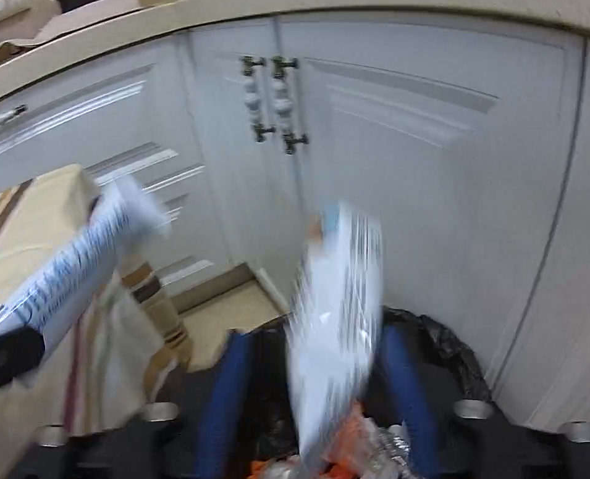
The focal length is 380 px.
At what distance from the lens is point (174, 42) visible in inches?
26.55

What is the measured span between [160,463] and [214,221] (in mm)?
889

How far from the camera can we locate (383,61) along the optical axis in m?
0.270

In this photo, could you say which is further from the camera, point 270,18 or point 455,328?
point 270,18

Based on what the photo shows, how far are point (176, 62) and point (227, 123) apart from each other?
0.649ft

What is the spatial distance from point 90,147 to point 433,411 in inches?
31.20

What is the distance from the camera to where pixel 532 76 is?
0.549 feet

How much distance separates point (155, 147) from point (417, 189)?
2.093ft

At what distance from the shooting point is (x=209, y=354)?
895 millimetres

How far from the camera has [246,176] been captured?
0.697 m

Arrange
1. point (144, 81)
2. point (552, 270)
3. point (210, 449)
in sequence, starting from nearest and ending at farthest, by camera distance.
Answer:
1. point (210, 449)
2. point (552, 270)
3. point (144, 81)

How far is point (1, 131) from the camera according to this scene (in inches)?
22.20

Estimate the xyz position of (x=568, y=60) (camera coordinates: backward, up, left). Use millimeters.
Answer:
(-142, 95, -140)

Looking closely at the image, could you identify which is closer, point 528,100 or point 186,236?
point 528,100

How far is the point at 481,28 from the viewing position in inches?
7.08

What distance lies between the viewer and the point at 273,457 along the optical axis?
14.55 inches

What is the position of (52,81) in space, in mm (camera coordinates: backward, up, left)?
(-579, 305, 474)

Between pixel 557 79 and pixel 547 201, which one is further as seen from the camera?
pixel 547 201

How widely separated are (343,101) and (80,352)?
315 mm

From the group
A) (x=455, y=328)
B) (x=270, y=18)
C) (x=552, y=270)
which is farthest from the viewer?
(x=270, y=18)

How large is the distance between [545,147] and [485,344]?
18.8cm

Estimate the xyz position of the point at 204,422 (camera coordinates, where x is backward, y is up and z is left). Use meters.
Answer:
(-0.076, -0.041, 0.021)

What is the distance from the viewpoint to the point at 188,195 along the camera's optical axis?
867 millimetres
